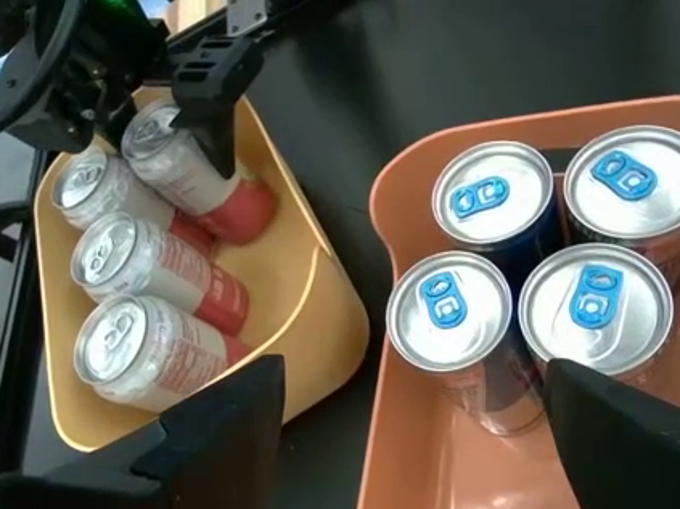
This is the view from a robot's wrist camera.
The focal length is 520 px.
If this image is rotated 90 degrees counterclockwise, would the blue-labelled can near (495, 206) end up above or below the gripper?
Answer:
Above
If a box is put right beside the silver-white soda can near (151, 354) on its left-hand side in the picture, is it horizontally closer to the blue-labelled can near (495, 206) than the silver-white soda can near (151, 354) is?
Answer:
No
